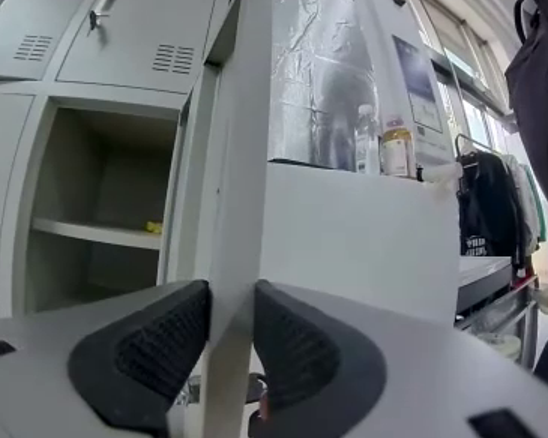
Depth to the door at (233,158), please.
Roughly 10.3 cm.
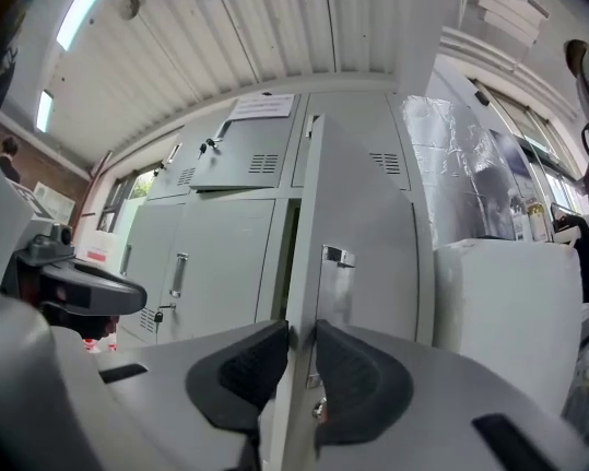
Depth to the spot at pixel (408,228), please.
Roughly 23.4 cm.
